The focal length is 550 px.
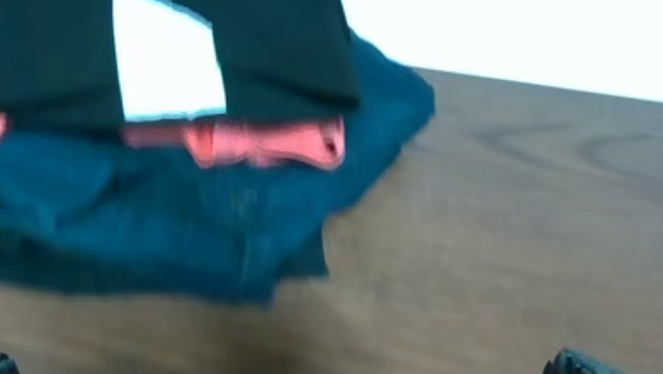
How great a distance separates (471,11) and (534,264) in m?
0.248

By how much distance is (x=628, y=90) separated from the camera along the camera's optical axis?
588 mm

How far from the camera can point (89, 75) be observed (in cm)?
25.2

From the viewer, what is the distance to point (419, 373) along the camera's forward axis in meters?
0.330

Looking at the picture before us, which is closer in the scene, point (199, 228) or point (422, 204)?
point (199, 228)

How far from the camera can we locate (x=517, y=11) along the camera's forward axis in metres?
0.525

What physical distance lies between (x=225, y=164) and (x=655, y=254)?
343 millimetres

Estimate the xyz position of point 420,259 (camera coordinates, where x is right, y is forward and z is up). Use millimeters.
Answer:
(61, 392, -50)

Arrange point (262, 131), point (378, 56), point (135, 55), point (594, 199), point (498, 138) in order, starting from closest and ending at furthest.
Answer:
point (135, 55) → point (262, 131) → point (378, 56) → point (594, 199) → point (498, 138)

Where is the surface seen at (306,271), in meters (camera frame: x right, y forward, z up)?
(-0.017, 0.362, -0.055)

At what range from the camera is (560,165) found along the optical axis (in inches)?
19.55

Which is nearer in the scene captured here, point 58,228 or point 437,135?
point 58,228

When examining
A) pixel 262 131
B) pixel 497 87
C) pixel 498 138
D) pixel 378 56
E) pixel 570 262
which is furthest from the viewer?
pixel 497 87

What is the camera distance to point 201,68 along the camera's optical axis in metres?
0.260

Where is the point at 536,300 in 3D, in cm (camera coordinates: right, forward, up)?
(13.7, 38.6, -7.6)

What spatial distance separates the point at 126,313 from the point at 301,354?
107mm

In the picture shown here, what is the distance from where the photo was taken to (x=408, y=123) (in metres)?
0.366

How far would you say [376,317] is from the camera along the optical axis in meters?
0.351

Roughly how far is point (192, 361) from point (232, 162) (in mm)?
116

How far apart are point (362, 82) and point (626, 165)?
286mm

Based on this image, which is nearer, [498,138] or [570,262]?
[570,262]

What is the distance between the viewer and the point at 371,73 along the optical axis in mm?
377

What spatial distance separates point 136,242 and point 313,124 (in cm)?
10.9
